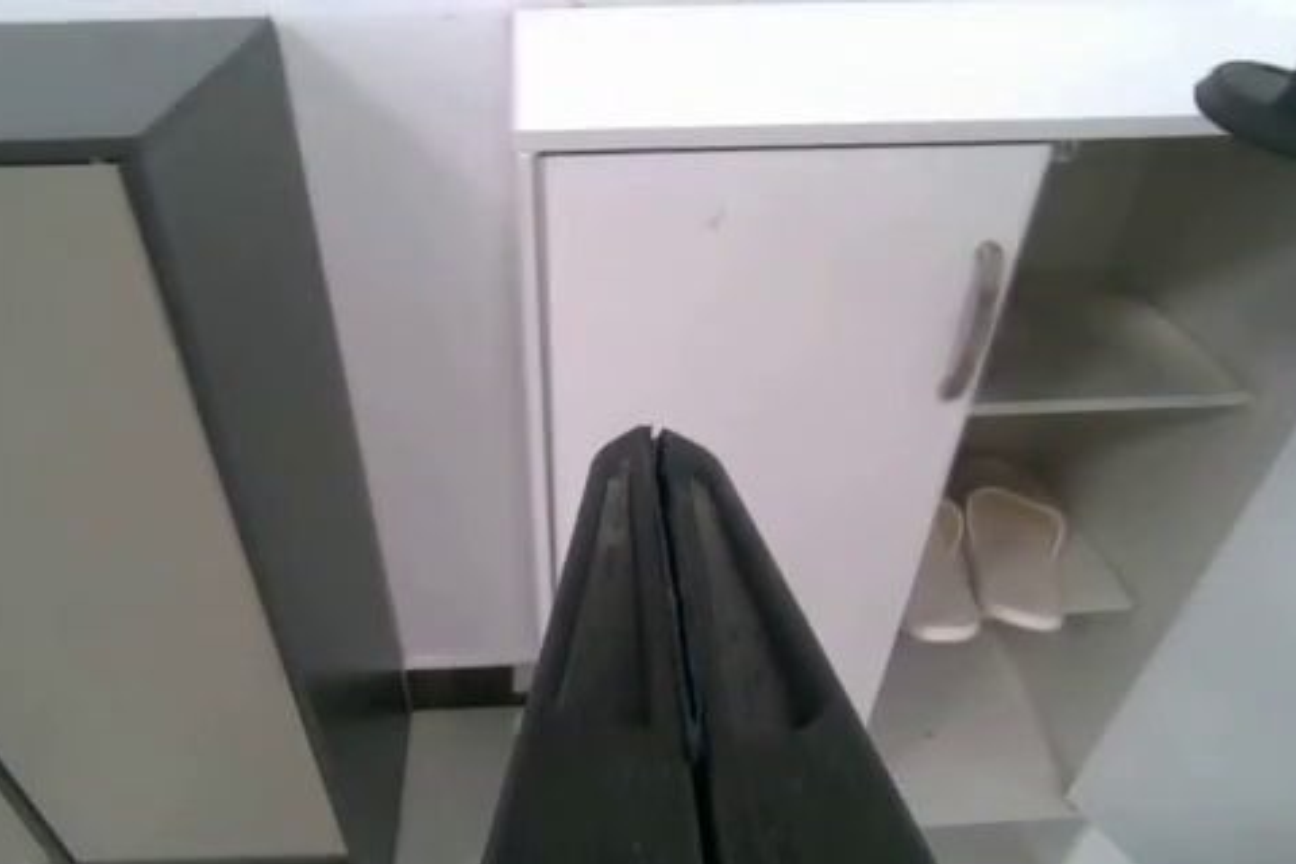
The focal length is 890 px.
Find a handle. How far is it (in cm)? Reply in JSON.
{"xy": [992, 257], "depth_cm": 41.7}
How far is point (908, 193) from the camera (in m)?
0.398
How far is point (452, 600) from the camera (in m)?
0.911
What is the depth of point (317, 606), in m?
0.639
